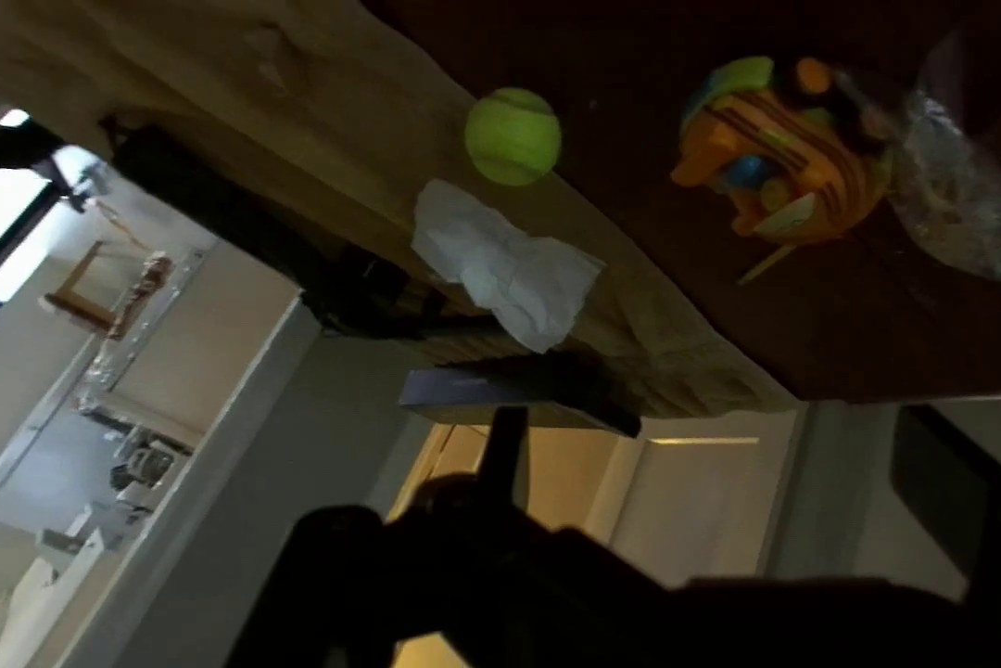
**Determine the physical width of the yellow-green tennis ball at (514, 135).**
approx. 6.3 centimeters

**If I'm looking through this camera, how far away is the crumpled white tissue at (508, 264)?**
approx. 59.4 centimeters

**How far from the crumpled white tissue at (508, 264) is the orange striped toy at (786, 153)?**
approx. 29.7 centimeters

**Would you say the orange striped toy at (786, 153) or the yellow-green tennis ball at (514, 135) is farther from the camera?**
the yellow-green tennis ball

